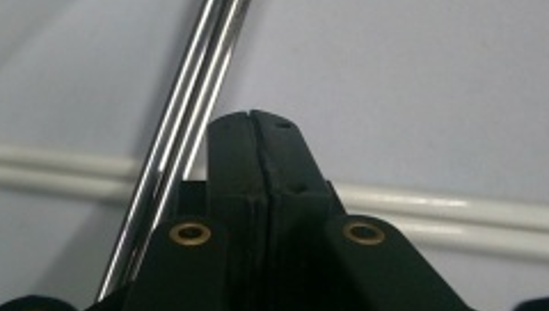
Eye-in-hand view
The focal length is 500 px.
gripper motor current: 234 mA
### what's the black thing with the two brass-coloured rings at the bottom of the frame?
That's the gripper, with its two jaws together.

### Distance of the metal chopsticks @ (200, 81) from the lens (millimeters)? Roughly is fine.
About 146mm

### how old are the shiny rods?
Can't tell from a photo.

### Measure how far the metal chopsticks @ (200, 81) and point (53, 147) are from each other. Report lengths in millimeters. Roughly is fine.
About 46mm

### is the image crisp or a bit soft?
It's a bit soft and grainy, with fine detail smeared.

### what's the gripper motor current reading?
The gripper motor current reads 234 mA.

### The white chopsticks @ (5, 163) and point (506, 24): distance (millimeters)? Roughly is fine.
About 173mm

